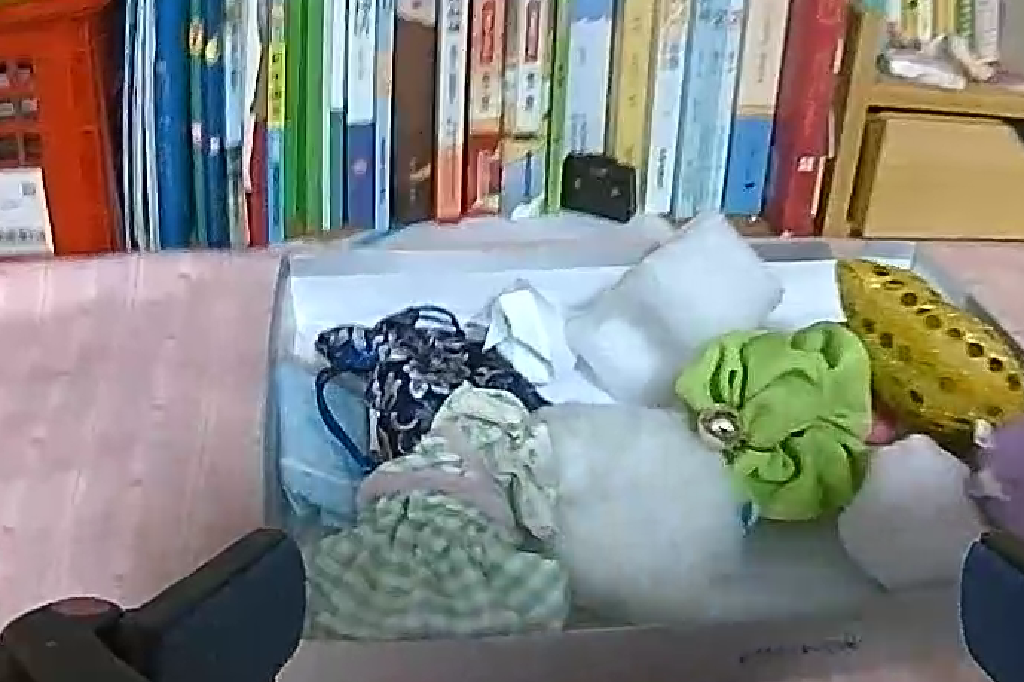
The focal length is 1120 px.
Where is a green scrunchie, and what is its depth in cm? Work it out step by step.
Position in the image: (783, 416)
Edges: (774, 330), (774, 522)
Apparent size = 522 - 330 = 192 px
Real size ~ 6.2 cm
Distance = focal length * real size / apparent size = 1120 * 6.2 / 192 = 36.2 cm
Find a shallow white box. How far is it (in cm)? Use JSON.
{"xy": [501, 676], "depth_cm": 28.4}
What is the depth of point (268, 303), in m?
0.465
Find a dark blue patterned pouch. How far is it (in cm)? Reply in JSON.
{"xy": [419, 364], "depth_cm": 38.7}
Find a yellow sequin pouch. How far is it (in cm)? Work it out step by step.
Position in the image: (932, 349)
Edges: (841, 306), (1011, 421)
Apparent size = sqrt((1011 - 841)**2 + (421 - 306)**2) = 205 px
Real size ~ 6.9 cm
Distance = focal length * real size / apparent size = 1120 * 6.9 / 205 = 37.7 cm
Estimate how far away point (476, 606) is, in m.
0.278
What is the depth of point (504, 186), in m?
0.578
